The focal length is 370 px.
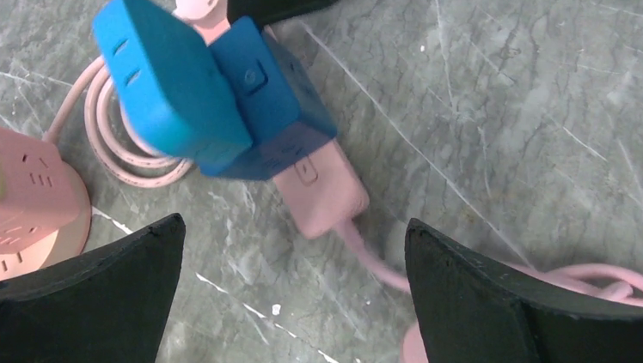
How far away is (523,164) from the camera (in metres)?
0.236

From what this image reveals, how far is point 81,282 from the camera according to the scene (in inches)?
3.14

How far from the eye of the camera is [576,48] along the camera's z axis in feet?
0.792

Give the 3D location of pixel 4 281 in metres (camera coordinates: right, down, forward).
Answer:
(-0.070, 0.022, 0.079)

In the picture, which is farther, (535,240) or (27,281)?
(535,240)

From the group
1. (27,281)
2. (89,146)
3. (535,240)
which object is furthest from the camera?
(89,146)

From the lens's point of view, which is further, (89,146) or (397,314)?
(89,146)

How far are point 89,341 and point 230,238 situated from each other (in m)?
0.172

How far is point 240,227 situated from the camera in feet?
0.838

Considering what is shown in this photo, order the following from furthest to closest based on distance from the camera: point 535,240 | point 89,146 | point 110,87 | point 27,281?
point 89,146, point 110,87, point 535,240, point 27,281

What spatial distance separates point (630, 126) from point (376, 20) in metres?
0.173

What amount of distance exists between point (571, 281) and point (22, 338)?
0.250 m

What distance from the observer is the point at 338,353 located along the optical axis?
0.235 metres

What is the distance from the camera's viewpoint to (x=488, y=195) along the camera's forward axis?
0.775 feet

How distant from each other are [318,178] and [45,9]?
284 millimetres

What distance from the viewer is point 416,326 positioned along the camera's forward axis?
23.0 centimetres

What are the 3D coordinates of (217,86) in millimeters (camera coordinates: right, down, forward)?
(-46, -42, 161)

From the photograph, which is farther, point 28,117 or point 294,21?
point 28,117

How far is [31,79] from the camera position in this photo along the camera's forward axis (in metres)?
0.297

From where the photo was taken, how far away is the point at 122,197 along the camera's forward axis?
0.271m

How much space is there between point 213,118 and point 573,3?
249mm

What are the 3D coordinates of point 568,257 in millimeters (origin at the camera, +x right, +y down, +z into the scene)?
(148, 46, 225)

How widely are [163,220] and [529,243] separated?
209mm
